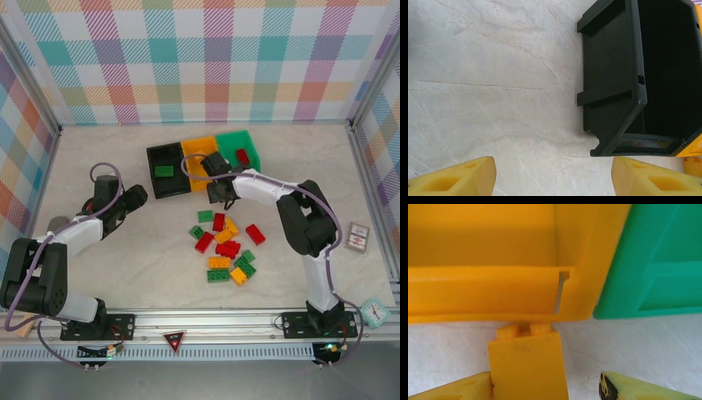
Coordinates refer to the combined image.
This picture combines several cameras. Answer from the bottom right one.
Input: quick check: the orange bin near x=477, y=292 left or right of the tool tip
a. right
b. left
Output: b
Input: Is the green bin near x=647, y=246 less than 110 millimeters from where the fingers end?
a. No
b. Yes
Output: b
